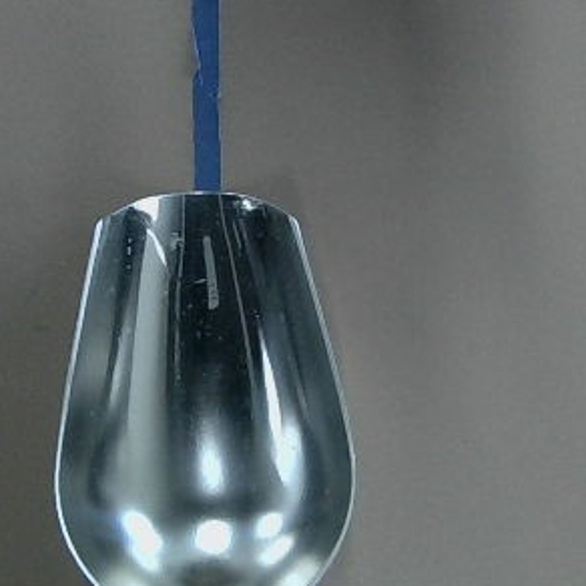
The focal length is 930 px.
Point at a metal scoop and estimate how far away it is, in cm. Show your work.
Location: (205, 466)
Endpoints: (57, 482), (352, 482)
Span in pixels = 352 - 57 = 295 px
Actual span ~ 10.0 cm
Distance from the camera = focal length * actual span / span in pixels = 930 * 10.0 / 295 = 31.5 cm
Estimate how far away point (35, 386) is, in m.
0.342
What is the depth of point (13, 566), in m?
0.342
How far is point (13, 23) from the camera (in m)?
0.342
